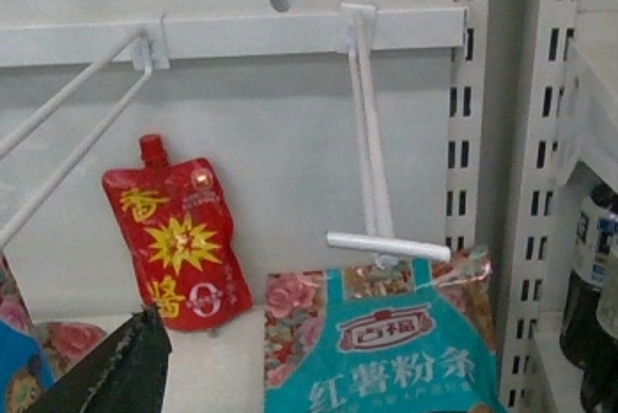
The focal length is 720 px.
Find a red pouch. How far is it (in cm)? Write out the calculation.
Position in the image: (172, 215)
Edge pixels: (130, 248), (229, 214)
Apparent span = √((229 - 130)² + (248 - 214)²) = 105 px
Physical span ≈ 8.7 cm
Distance from the camera = focal length · physical span / apparent span = 720 · 8.7 / 105 = 59.7 cm
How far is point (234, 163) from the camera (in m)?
0.58
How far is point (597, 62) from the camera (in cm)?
51.4
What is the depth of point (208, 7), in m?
0.51
